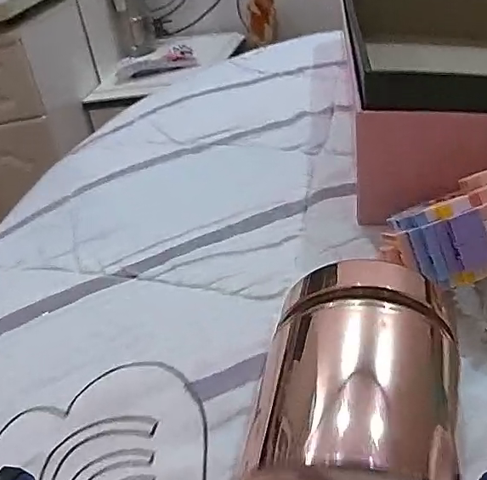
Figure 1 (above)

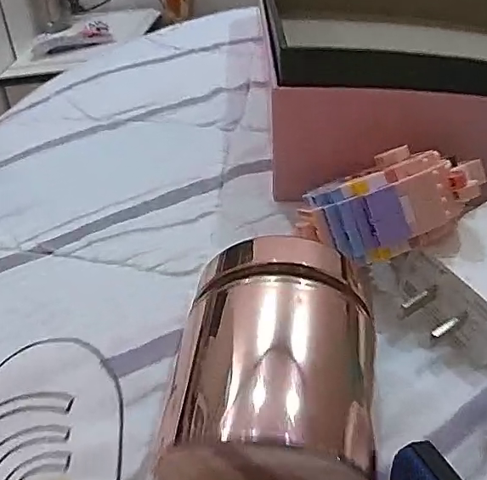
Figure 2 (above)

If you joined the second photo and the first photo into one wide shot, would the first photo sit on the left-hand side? yes
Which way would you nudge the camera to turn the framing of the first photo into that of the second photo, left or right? right
